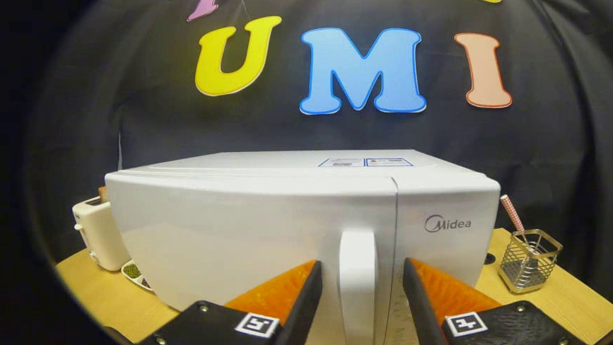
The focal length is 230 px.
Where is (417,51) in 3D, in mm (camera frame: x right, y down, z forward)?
(275, -383, 491)

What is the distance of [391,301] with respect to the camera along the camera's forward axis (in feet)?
0.460

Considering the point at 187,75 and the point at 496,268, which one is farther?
the point at 187,75

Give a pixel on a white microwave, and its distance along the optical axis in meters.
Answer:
(247, 226), 0.153 meters

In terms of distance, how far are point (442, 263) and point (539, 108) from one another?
65.2cm

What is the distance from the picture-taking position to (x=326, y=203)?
13.8 centimetres

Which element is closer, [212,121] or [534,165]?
[534,165]

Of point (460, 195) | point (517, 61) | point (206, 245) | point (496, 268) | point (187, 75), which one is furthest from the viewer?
point (187, 75)

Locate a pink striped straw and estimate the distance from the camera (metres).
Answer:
(512, 213), 0.255 metres

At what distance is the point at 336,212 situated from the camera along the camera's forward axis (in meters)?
0.138

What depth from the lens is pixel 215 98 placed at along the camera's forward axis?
66.7cm

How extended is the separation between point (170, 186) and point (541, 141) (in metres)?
0.772

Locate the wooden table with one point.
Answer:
(565,305)

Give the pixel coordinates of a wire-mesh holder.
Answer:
(529, 259)

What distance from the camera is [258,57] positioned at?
2.022ft

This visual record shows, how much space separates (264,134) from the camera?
25.13 inches

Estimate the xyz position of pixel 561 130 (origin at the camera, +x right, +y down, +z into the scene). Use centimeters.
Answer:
(68.4, -14.2, 32.9)

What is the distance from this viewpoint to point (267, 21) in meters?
0.597

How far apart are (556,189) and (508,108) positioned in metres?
0.308

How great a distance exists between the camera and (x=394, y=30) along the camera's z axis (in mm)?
499

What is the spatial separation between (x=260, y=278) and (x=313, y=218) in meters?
0.072

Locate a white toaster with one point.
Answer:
(97,233)
